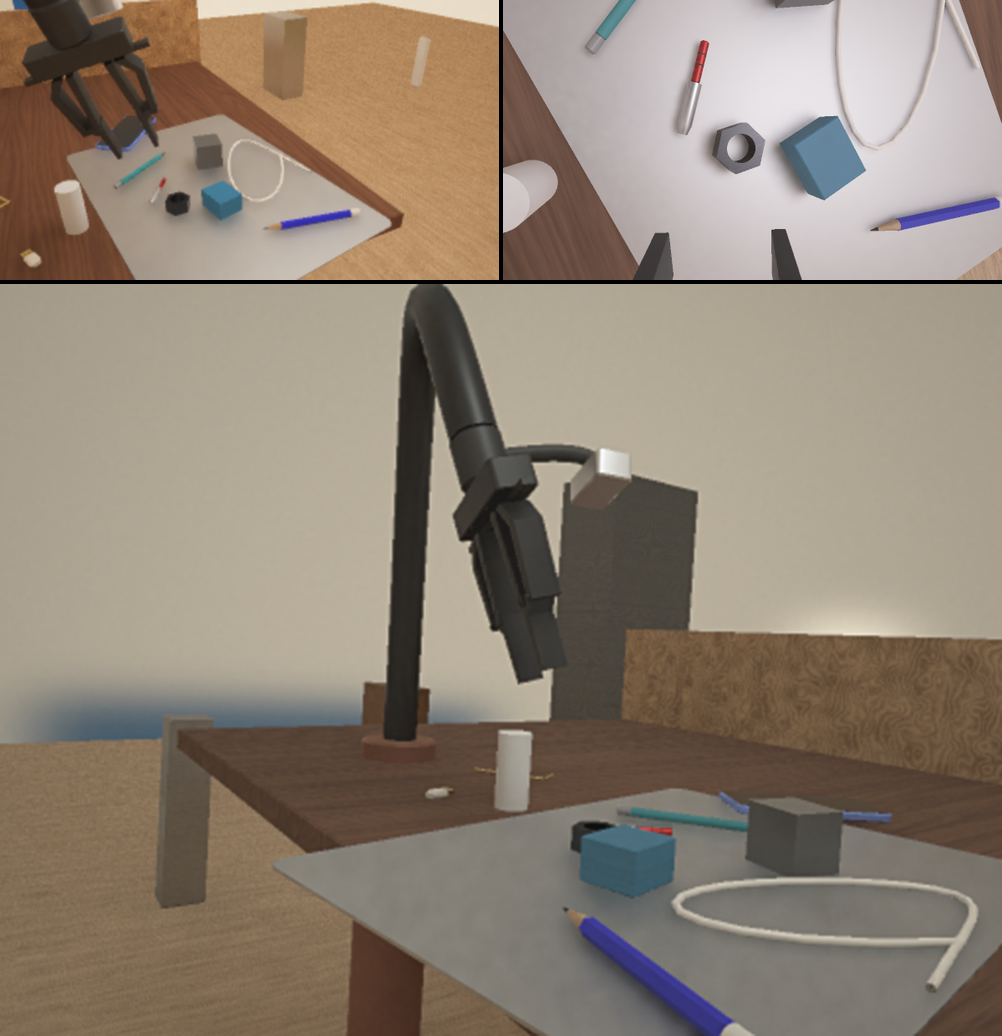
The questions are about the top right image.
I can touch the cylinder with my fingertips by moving 10 cm left, 1 cm up and 3 cm forward.
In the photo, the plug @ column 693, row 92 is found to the left of the gripper.
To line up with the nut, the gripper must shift right.
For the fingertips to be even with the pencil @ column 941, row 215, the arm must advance 15 cm.
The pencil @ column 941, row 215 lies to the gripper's right.
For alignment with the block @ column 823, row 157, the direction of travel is right.
